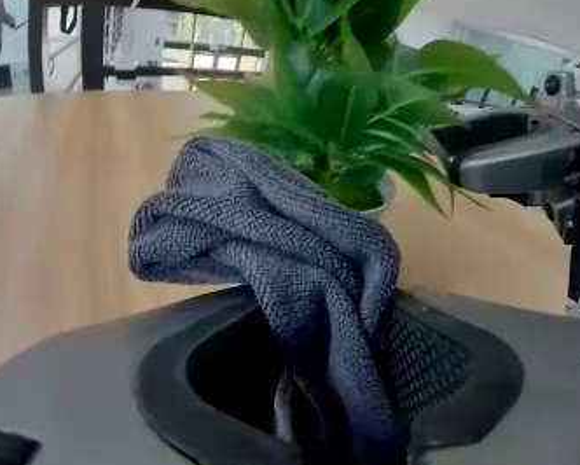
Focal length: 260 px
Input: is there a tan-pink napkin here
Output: no
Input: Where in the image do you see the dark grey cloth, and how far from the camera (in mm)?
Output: 292,252, 90mm
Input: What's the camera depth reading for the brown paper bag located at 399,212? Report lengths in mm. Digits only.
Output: no brown paper bag visible
